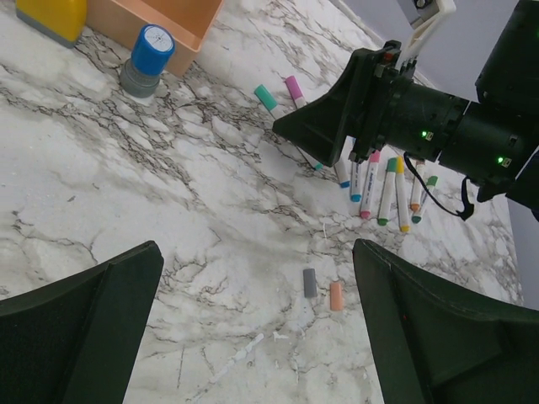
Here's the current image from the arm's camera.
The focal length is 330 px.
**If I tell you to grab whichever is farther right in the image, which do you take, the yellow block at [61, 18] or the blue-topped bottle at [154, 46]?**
the blue-topped bottle

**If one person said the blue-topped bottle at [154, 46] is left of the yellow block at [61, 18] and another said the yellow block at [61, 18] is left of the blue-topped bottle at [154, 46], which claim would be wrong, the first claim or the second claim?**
the first claim

